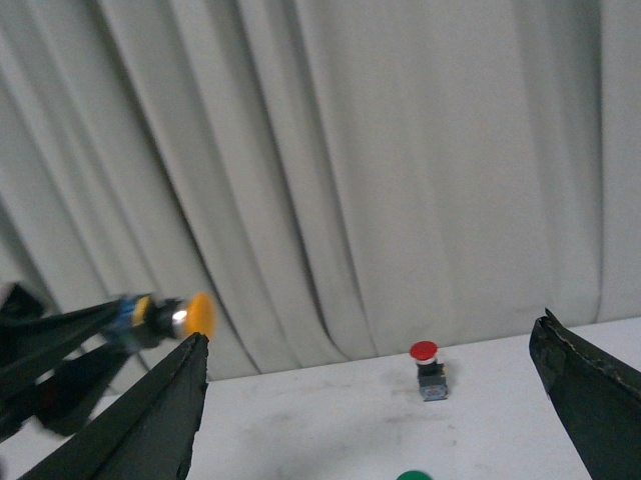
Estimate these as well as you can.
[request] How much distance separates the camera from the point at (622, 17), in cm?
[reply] 43.0
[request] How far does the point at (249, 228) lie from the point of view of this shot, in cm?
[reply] 59.5
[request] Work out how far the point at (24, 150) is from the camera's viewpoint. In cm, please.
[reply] 62.5
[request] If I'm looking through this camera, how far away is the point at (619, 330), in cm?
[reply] 57.0
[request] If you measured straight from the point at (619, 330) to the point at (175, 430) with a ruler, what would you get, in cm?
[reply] 67.6
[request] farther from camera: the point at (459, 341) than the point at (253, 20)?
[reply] yes
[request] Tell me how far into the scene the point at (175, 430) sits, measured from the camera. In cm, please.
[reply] 8.2
